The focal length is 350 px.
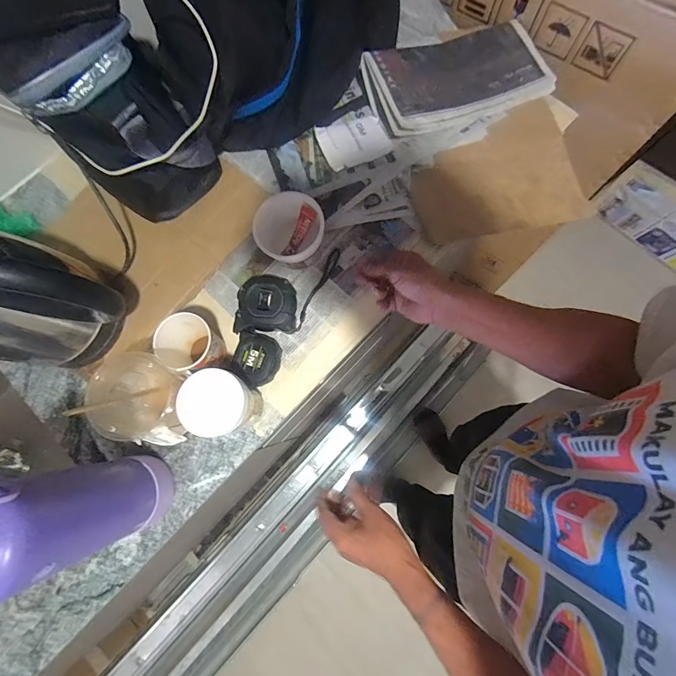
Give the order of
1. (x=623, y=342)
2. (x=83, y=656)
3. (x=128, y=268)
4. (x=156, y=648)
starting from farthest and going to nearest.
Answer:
(x=156, y=648) > (x=83, y=656) > (x=128, y=268) > (x=623, y=342)

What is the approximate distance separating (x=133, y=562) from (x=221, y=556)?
0.990 meters

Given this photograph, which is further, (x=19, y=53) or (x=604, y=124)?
(x=604, y=124)

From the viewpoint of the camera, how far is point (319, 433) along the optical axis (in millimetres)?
1374

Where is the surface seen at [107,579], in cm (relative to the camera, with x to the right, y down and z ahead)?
(-30.6, 32.0, 47.0)

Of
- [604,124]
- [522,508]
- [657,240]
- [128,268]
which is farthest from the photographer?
[657,240]

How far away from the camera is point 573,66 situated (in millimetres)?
629

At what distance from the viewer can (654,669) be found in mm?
178

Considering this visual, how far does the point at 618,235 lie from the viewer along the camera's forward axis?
4.902 feet

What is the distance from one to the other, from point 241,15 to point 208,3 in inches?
1.61

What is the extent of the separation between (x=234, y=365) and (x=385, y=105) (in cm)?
45.7

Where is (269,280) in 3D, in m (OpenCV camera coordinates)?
(-0.095, -0.079, 0.493)

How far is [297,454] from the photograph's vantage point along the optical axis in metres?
1.355

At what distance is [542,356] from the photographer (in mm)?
404

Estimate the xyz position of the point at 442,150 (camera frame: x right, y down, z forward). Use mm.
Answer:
(168, -302, 570)

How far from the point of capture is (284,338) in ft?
1.719

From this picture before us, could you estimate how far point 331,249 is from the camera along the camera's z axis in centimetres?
53.2

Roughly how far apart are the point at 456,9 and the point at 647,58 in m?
0.343

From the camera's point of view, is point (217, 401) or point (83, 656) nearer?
point (217, 401)

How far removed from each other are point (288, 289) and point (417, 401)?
991 mm

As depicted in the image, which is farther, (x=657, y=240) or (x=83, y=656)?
(x=657, y=240)

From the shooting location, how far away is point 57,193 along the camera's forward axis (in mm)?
602

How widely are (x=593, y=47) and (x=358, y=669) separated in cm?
180.2
